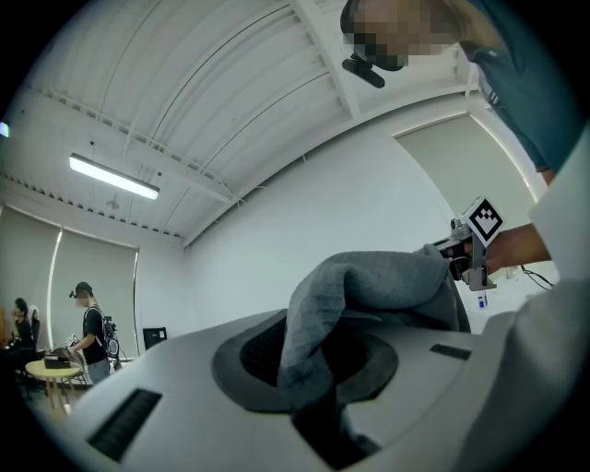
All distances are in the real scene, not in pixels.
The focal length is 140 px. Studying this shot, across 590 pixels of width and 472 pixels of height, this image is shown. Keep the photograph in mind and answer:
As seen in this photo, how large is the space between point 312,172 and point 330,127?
1.745ft

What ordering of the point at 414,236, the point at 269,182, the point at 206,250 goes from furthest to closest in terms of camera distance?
the point at 206,250
the point at 269,182
the point at 414,236

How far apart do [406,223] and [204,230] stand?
3088 mm

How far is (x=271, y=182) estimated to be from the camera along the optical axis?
1751mm

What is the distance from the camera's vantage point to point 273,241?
1.522 meters

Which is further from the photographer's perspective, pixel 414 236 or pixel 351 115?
pixel 351 115

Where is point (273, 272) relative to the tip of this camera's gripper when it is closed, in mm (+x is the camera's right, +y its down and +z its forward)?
(-250, 319, 1325)

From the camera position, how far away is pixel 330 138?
56.49 inches

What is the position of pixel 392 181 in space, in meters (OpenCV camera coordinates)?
(0.815, -0.478, 1.001)

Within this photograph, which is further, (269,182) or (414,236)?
(269,182)

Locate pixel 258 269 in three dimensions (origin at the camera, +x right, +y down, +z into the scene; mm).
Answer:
(-432, 373, 1546)

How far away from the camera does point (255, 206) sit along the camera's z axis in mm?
1802

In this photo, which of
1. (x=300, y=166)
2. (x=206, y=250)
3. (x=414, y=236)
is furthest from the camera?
(x=206, y=250)

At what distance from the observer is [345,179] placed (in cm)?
123.3

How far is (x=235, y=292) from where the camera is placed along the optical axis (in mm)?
1658

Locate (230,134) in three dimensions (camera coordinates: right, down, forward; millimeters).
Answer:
(-689, -1091, 1193)

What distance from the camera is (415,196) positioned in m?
0.880

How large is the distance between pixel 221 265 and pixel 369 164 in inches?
89.07

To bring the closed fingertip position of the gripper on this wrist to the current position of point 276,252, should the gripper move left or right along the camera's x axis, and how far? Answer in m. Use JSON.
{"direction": "left", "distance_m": 0.224}

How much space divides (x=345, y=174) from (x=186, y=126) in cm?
165.6

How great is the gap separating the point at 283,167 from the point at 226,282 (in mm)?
1717

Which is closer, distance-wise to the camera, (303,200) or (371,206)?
(371,206)

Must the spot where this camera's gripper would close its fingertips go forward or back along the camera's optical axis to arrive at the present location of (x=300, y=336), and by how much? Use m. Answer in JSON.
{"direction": "back", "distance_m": 0.039}

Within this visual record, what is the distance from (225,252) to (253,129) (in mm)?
1657

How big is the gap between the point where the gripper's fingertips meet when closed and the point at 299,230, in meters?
1.276

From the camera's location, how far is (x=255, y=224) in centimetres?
172.5

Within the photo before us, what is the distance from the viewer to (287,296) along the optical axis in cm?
129.5
